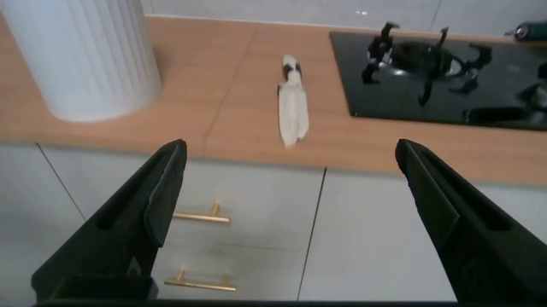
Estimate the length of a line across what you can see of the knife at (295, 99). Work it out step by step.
Actual size ≈ 4.3 cm
Edges: (278, 101), (306, 99)
Size in the image = √((306 − 278)² + (101 − 99)²) = 28 px
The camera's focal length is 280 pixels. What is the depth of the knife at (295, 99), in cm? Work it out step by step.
Depth = focal length × actual size ÷ size in the image = 280 × 4.3 ÷ 28 = 43.0 cm
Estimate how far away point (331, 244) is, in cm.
50.6
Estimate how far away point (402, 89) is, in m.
0.49
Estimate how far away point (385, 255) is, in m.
0.52
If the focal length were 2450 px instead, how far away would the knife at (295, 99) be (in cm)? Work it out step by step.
Depth = focal length × actual size ÷ size in the image = 2450 × 4.3 ÷ 28 = 376.2 cm
